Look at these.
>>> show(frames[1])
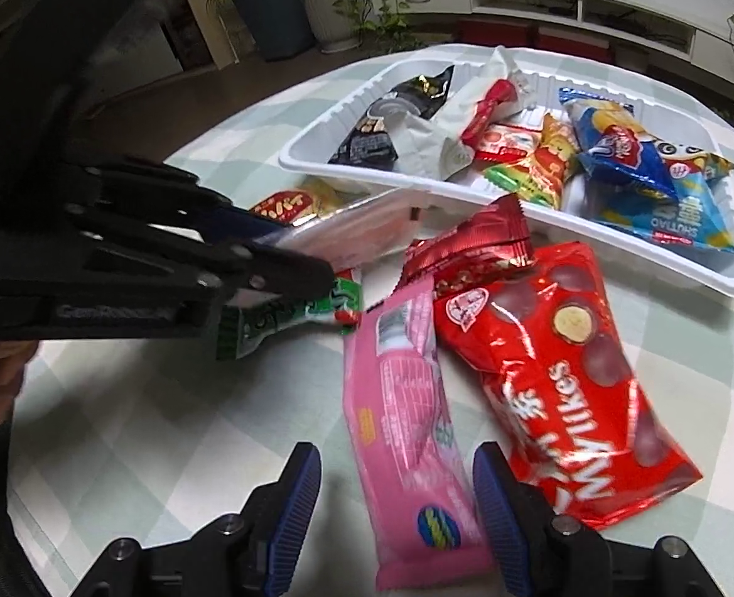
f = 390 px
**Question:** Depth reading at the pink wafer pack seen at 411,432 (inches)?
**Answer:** 4.4 inches

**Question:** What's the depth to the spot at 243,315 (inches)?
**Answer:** 6.8 inches

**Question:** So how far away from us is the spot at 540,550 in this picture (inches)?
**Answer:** 2.4 inches

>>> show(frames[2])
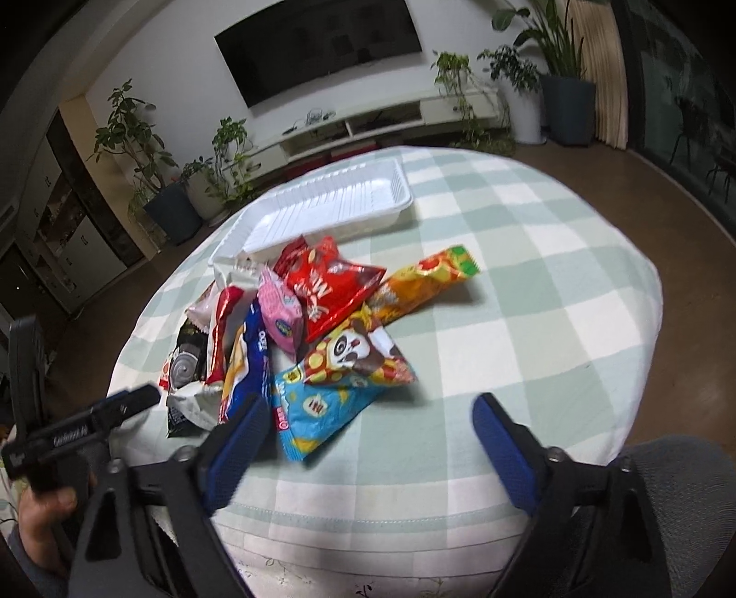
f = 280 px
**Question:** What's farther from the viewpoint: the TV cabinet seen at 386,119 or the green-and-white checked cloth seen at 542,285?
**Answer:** the TV cabinet

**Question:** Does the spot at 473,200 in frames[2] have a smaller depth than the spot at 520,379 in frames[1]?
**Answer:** no

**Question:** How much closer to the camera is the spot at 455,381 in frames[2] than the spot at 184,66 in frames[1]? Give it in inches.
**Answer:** 92.7 inches

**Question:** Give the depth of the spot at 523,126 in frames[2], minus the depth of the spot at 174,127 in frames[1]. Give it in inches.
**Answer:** -18.6 inches

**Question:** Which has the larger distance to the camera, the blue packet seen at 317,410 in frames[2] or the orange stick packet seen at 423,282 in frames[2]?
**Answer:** the orange stick packet

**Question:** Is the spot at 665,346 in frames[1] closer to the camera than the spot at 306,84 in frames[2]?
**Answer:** yes

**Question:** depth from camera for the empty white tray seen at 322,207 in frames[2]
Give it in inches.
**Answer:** 15.9 inches

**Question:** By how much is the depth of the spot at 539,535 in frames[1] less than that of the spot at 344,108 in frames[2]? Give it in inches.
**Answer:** 62.5 inches

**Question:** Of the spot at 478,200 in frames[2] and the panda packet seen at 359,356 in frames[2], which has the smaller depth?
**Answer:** the panda packet seen at 359,356 in frames[2]

